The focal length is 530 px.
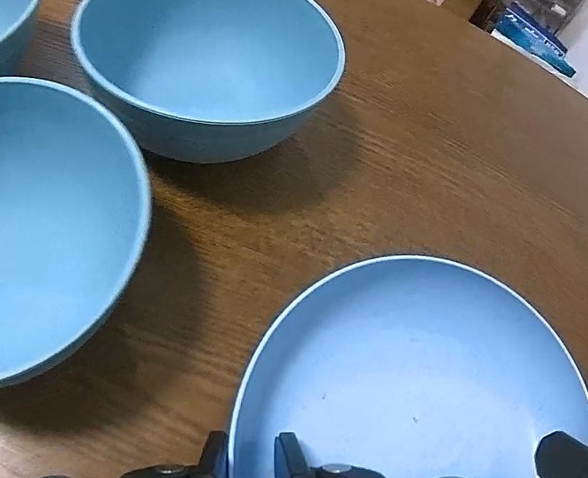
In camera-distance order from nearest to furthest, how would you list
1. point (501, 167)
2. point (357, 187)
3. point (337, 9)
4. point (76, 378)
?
point (76, 378) < point (357, 187) < point (501, 167) < point (337, 9)

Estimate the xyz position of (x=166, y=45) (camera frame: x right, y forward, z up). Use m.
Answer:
(-0.079, 0.319, 0.126)

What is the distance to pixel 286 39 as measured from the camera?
12.39 inches

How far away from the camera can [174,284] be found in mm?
264

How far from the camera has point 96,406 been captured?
0.730 feet

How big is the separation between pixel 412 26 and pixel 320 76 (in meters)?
0.210

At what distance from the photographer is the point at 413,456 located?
0.173 m

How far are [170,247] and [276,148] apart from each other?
97 millimetres

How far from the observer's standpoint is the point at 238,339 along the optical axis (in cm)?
25.9

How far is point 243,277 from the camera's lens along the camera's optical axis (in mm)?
277

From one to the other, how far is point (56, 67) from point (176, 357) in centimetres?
21.4

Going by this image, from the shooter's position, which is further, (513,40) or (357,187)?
(513,40)

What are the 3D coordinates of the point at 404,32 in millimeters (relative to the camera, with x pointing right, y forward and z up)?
(99, 439, 185)

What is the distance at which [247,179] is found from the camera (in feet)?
1.017

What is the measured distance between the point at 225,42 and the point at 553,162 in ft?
0.931

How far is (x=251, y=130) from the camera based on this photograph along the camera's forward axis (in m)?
0.241

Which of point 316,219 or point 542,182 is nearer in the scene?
point 316,219

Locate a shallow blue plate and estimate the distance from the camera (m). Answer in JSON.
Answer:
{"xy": [413, 381], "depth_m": 0.183}
